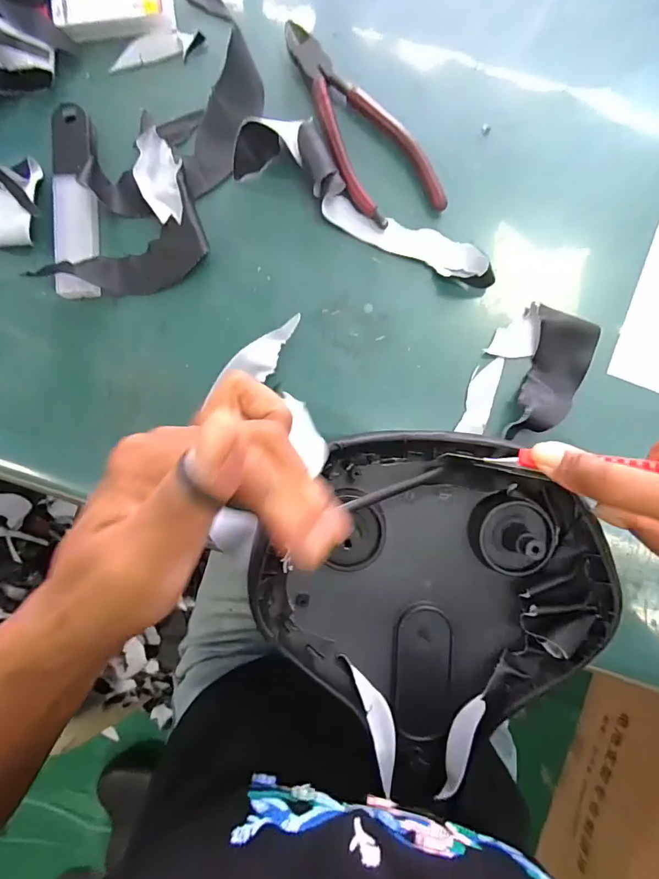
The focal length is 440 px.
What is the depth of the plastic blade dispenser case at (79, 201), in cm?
29.3
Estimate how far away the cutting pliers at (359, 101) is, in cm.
29.7
